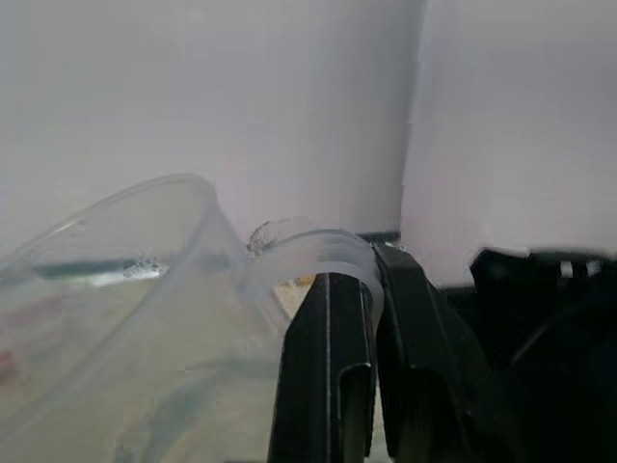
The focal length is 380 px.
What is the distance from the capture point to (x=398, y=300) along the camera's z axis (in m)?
0.074

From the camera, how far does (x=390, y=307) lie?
7.4 cm

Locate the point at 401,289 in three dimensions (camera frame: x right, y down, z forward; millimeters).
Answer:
(19, 12, 77)

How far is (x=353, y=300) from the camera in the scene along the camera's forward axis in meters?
0.073

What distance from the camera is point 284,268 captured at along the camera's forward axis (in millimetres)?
74

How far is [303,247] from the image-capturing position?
7.5 cm

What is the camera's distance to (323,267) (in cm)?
7.2

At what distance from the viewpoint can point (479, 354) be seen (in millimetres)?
68

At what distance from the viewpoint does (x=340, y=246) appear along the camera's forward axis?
8.0 cm

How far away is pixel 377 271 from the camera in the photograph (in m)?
0.081
